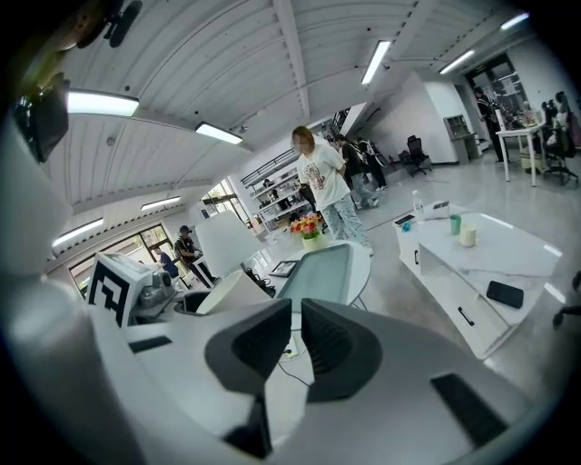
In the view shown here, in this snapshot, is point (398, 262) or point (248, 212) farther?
point (248, 212)

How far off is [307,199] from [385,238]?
1.50 m

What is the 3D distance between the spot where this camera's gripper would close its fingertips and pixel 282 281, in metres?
0.48

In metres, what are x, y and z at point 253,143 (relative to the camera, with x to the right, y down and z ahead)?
(-1.186, -2.550, 3.512)

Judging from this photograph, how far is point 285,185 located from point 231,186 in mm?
2491

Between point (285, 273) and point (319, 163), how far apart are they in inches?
42.82

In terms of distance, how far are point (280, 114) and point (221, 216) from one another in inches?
141.25

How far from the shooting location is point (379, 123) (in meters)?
3.88

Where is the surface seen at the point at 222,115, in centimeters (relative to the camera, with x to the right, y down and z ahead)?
(-128.5, -206.3, 186.8)

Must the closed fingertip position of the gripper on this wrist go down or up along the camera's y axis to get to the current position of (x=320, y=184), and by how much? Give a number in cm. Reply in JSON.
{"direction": "up", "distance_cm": 51.6}

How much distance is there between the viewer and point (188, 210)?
4628mm

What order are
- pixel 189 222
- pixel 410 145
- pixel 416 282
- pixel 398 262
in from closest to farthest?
1. pixel 416 282
2. pixel 398 262
3. pixel 410 145
4. pixel 189 222

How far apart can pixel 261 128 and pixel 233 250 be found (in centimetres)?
375.6

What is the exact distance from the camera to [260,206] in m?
3.94

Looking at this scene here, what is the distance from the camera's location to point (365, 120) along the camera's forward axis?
4314 mm

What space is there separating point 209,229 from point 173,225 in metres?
5.41

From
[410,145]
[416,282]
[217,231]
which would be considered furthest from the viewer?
[410,145]

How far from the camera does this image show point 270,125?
3028 mm

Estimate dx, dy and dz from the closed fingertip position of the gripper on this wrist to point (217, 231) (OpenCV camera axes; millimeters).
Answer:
(-229, -52, 281)

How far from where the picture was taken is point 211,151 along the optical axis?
2670 millimetres

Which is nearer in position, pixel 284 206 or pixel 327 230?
pixel 327 230

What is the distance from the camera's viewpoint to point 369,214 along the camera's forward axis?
7.791ft

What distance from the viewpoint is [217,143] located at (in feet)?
8.06

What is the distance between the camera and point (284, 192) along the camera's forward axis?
3.64 metres

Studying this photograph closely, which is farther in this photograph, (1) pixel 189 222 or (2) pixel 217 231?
(1) pixel 189 222

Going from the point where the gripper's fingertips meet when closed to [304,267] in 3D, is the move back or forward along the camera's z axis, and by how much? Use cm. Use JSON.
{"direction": "forward", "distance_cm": 48.0}

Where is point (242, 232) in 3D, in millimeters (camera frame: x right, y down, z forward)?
(-170, 4, 435)
